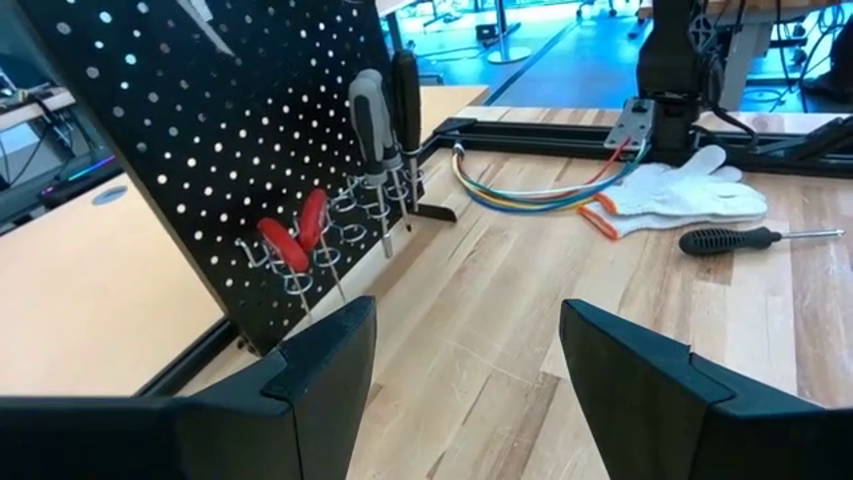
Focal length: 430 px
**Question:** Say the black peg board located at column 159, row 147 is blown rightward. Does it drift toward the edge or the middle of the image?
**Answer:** the middle

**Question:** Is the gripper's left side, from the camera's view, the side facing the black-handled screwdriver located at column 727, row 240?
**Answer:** no

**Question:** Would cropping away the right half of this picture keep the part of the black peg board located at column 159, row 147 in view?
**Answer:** yes

